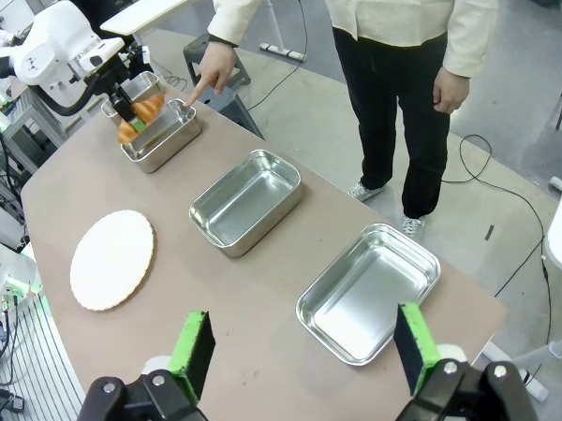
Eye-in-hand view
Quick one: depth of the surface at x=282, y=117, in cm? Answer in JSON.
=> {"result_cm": 211.7}
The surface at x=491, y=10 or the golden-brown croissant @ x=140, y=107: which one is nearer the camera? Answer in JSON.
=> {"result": "surface at x=491, y=10"}
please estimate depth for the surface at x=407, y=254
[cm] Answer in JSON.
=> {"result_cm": 46.0}
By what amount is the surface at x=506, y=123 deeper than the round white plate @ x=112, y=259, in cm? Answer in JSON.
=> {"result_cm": 97.7}
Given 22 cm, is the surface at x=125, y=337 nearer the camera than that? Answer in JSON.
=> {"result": false}
